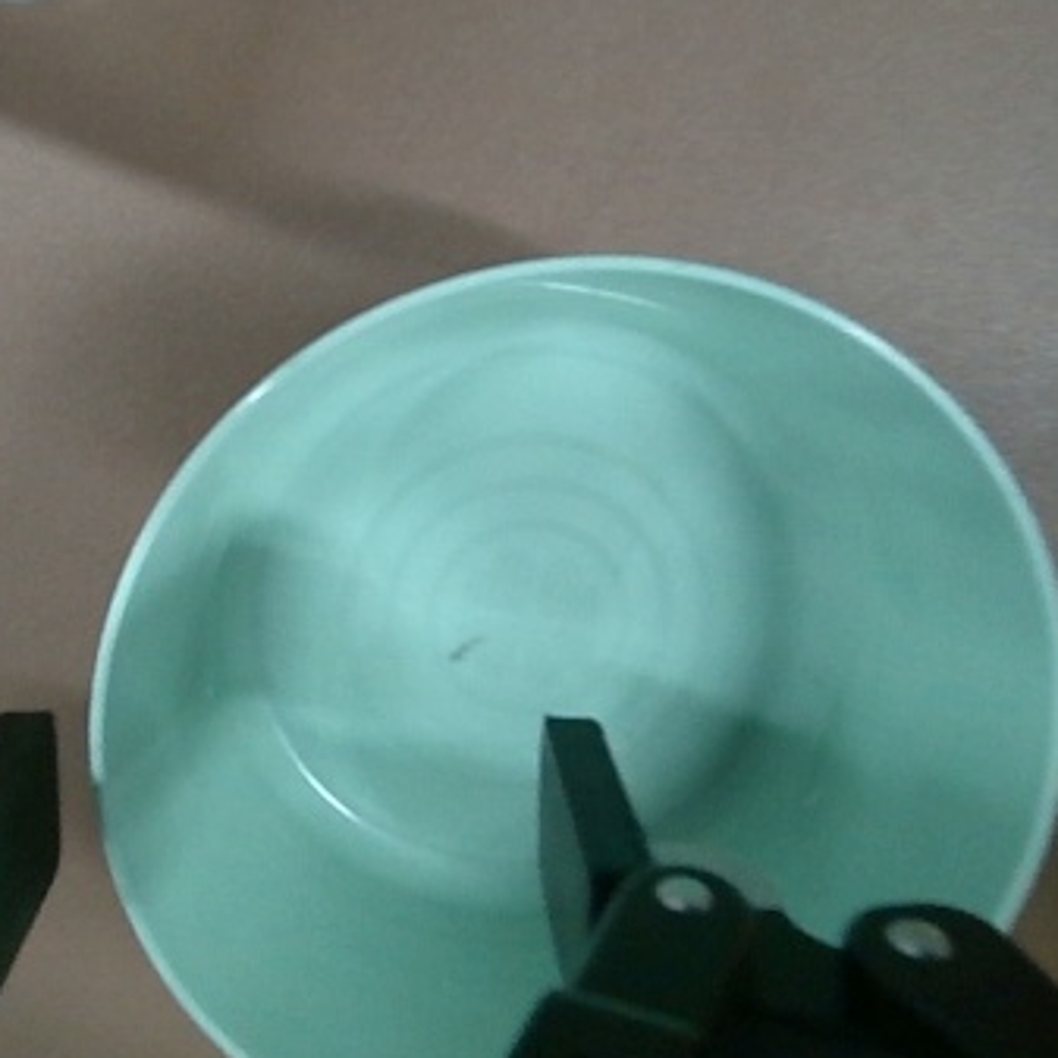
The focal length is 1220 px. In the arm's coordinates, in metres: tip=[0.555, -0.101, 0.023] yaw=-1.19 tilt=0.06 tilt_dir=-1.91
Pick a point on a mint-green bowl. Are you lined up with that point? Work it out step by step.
Mint-green bowl: pixel (635, 494)
Going straight down, the gripper lands at: (297, 740)
Gap right in the image ≈ 0.053 m
Gap up in the image ≈ 0.037 m
Image right, in the arm's axes = (cos(yaw), sin(yaw)) = (cos(-1.19), sin(-1.19)) = (0.372, -0.928)
Image up, in the arm's axes = (-sin(yaw), cos(yaw)) = (0.928, 0.372)
Move = gap right × image right + gap up × image up = 0.053 × (0.372, -0.928) + 0.037 × (0.928, 0.372) = (0.054, -0.035) m
New position = tip + move = (0.555, -0.101) + (0.054, -0.035) = (0.609, -0.136) m
Distance to move = √(0.054² + (-0.035)²) = 0.064 m
Lined up (within 0.02 m)? 0.064 ≥ 0.02, so no
